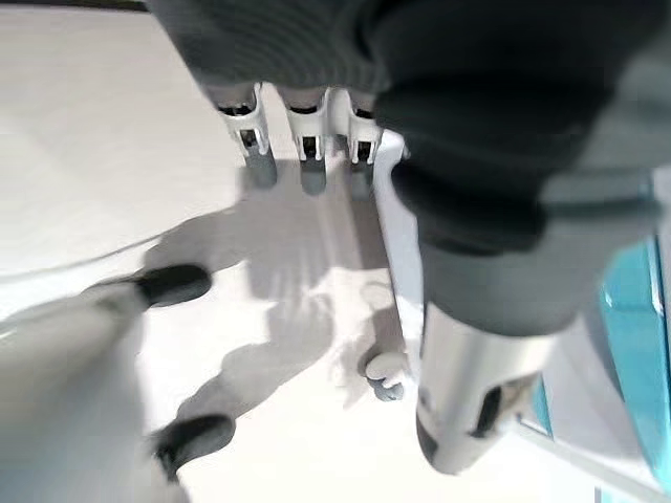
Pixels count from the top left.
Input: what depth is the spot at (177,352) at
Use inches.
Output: About 23.1 in from the camera.
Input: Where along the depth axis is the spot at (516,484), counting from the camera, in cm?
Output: Close to 92.3 cm.
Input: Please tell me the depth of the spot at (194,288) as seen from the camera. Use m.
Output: Roughly 0.572 m from the viewpoint.
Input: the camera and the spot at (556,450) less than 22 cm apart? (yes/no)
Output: no
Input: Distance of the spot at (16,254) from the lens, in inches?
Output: Close to 19.8 in.
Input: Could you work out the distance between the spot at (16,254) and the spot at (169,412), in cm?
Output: About 35.1 cm, straight-line.
